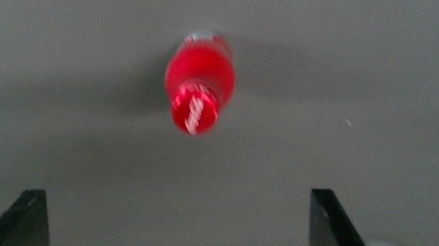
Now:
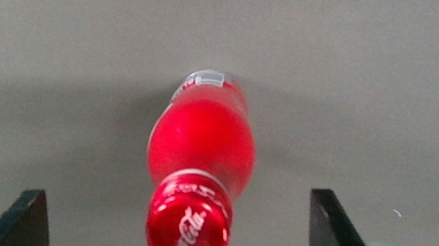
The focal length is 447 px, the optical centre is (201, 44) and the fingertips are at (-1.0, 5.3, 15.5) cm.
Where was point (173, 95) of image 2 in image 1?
[177, 50]
